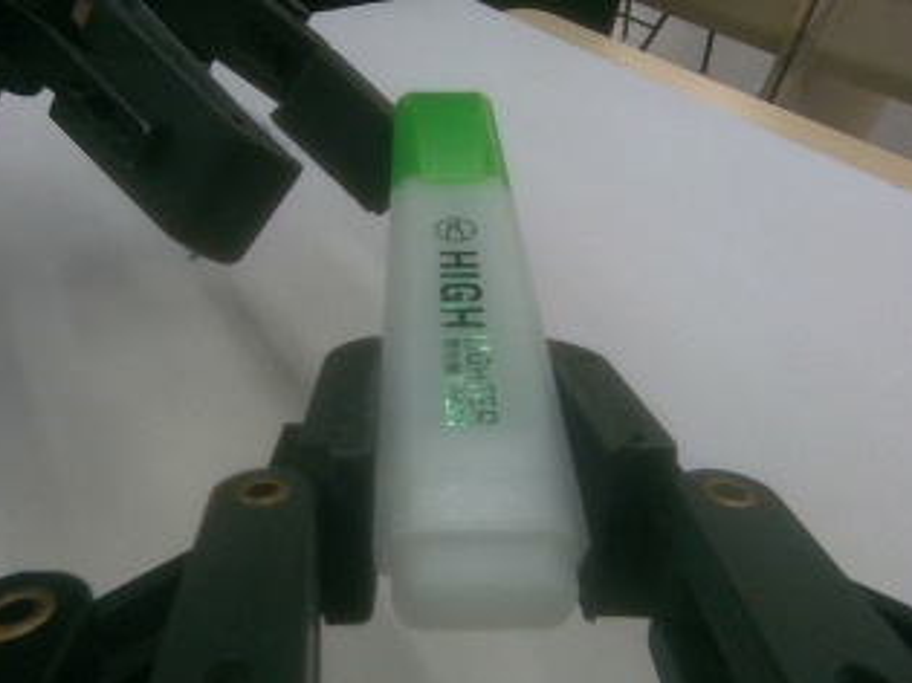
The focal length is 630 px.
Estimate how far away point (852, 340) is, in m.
0.243
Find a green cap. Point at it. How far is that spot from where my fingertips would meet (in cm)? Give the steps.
Where the fingertips would meet: pixel (454, 383), depth ≈ 11.2 cm
Green cap: pixel (444, 137), depth ≈ 11.7 cm
Forward = object depth − fingertip depth = 11.7 − 11.2 = 0.5 cm
Right of the fingertips ≈ -0.1 cm
Down from the fingertips ≈ -4.6 cm
Distance = √(forward² + right² + down²) = √(0.5² + (-0.1)² + (-4.6)²) = 4.6 cm
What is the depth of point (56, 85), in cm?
10.3
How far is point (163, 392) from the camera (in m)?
0.210
